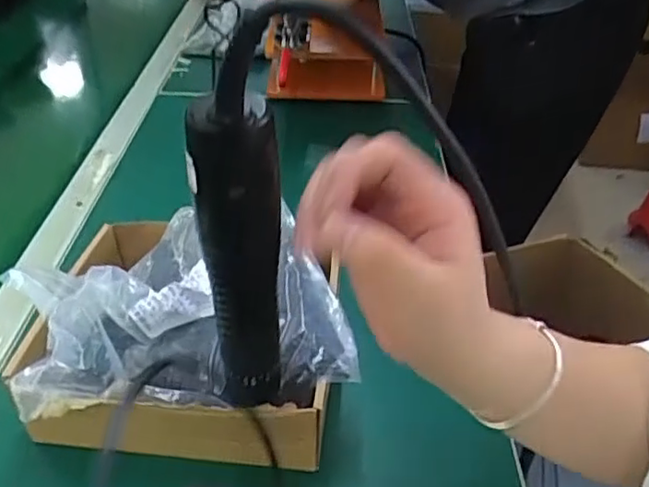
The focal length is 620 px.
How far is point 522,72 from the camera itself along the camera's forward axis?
33.56 inches

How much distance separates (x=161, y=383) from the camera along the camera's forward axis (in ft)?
1.311

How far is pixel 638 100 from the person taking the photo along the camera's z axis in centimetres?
171.5

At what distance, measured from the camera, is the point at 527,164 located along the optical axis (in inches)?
39.49

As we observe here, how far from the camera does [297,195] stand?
918 mm

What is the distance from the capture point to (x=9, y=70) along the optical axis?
4.391 ft

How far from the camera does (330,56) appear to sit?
0.835 meters

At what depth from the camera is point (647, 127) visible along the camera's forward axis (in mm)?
1833

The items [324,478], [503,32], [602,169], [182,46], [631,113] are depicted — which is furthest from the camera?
[602,169]

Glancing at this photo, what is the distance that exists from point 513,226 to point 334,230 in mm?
904

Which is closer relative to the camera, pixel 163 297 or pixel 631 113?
pixel 163 297

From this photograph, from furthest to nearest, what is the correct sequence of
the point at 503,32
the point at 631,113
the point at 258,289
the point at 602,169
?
1. the point at 602,169
2. the point at 631,113
3. the point at 503,32
4. the point at 258,289

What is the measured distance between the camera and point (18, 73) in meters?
1.370

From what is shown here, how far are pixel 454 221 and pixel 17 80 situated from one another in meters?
1.389

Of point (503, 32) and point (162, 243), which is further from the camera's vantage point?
point (503, 32)

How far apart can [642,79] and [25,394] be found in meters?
1.678

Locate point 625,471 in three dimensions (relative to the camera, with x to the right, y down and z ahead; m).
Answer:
(0.171, 0.130, 0.351)

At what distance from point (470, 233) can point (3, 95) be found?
139.4 cm

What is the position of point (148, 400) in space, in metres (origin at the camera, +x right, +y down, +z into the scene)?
(-0.109, 0.097, 0.383)

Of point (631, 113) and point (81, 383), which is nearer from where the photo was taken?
point (81, 383)

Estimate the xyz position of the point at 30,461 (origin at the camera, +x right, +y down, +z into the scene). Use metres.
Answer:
(-0.207, 0.153, 0.435)

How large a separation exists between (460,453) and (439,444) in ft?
0.055

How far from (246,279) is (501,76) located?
66.1 centimetres
